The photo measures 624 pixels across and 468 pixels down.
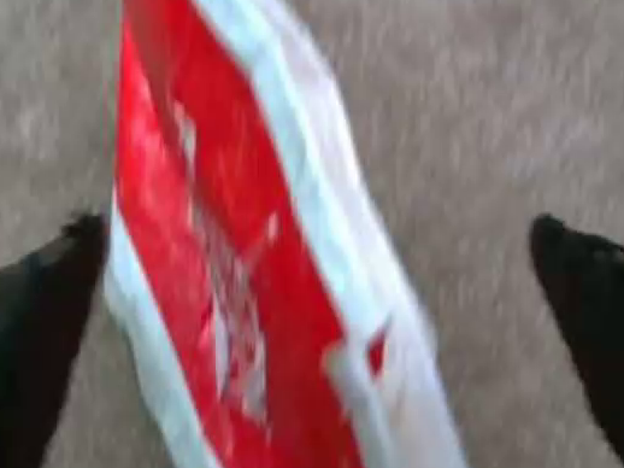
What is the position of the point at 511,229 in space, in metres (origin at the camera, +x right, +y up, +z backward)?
(0.061, 0.001, -0.184)

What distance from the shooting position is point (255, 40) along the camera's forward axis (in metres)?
0.10

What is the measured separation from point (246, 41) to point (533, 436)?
0.12m

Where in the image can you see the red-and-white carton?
(263, 293)

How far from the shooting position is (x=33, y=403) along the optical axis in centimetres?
9.1

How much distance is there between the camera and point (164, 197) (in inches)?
5.62

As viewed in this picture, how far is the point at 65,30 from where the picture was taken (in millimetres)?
175

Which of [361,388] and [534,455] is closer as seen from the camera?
[361,388]

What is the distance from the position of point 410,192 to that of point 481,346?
1.57 inches

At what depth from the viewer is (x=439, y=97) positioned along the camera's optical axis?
0.625 feet

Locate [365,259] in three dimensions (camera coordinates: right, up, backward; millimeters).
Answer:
(8, -3, -91)

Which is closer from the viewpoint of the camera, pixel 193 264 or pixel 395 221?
pixel 193 264

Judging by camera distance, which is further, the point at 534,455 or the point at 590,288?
the point at 534,455

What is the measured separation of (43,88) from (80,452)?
0.08 m

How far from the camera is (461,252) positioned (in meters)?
0.18

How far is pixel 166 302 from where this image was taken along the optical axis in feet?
0.47

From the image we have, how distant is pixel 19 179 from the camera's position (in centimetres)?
16.2
